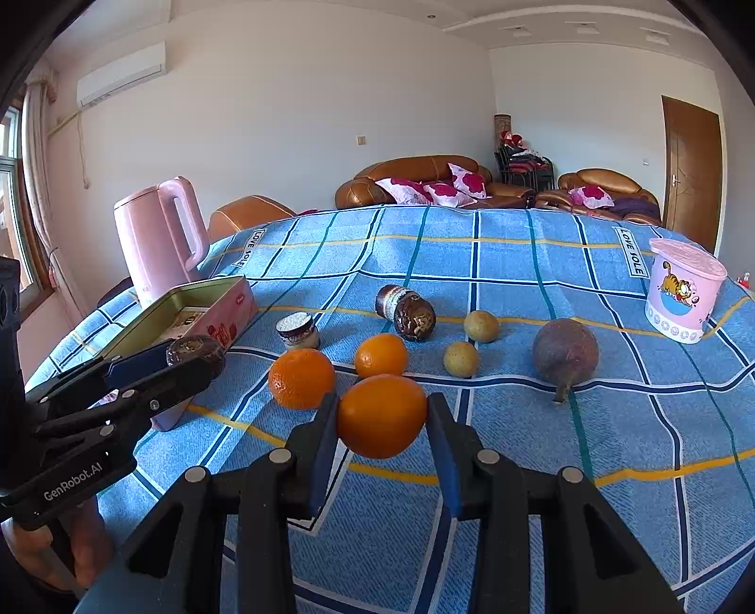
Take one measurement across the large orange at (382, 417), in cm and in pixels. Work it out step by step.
True size: about 3.4 cm
Edge pixels: (382, 374), (382, 458)
Size in pixels = 458 - 374 = 84 px
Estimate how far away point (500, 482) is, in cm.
6.4
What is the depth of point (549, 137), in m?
2.857
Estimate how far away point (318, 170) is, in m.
2.292
